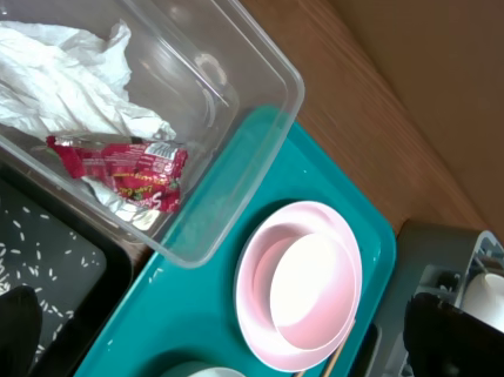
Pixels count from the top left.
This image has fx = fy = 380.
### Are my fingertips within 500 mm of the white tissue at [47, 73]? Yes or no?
Yes.

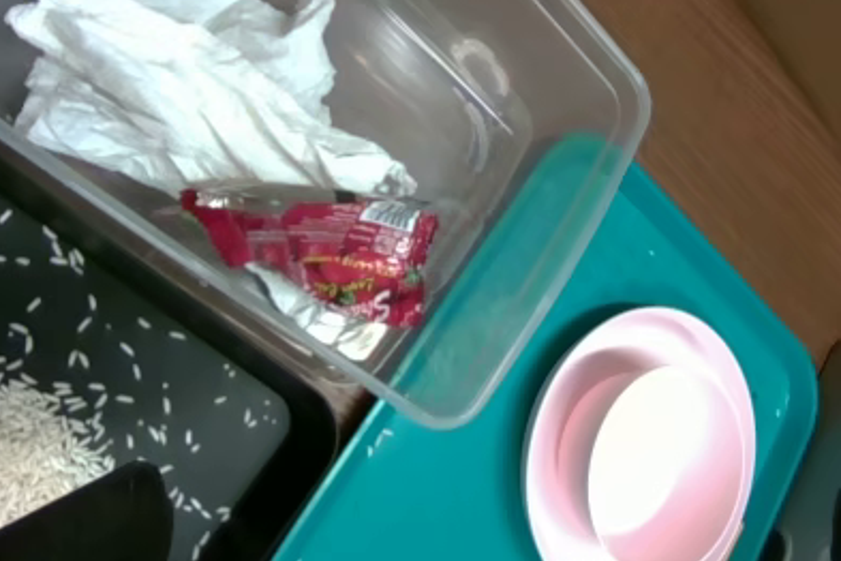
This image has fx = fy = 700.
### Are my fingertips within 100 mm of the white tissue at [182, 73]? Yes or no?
No.

